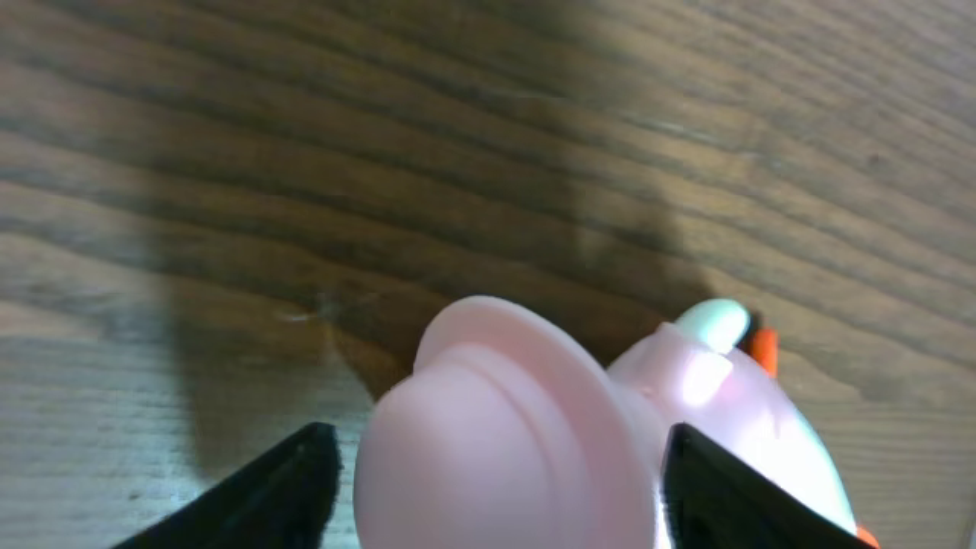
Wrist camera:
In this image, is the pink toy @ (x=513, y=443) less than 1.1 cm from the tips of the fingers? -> nope
